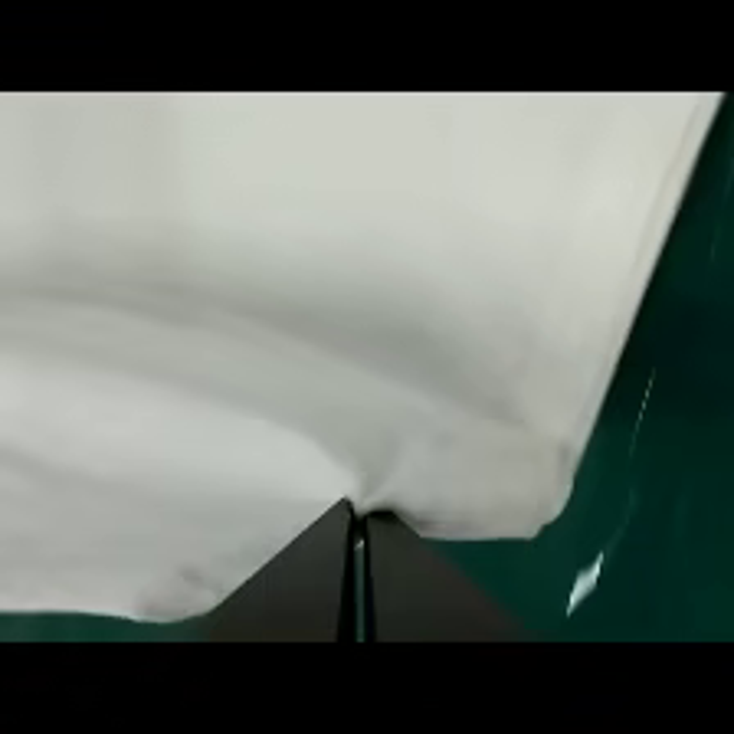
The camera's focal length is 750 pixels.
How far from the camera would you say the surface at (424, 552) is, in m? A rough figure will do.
Estimated at 0.14 metres.
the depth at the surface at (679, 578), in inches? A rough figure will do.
The depth is 11 inches.
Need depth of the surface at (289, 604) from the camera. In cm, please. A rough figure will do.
Estimated at 11 centimetres.
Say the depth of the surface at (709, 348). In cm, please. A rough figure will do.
The depth is 24 centimetres.
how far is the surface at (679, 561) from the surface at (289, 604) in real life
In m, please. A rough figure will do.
0.20 metres or so.
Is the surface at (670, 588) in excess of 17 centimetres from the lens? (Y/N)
Y
